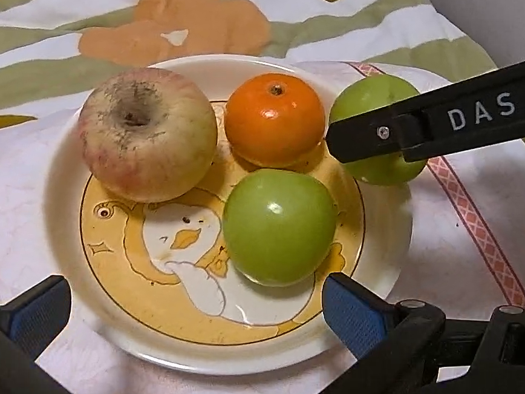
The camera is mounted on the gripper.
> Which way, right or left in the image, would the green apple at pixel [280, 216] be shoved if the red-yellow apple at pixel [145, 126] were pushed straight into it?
Right
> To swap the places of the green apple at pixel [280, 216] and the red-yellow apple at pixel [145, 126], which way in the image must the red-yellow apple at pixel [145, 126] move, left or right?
Right
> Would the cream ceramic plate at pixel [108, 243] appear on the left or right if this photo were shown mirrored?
Right
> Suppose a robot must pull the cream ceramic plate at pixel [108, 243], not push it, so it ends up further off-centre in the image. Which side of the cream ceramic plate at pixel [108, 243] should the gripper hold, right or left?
Left
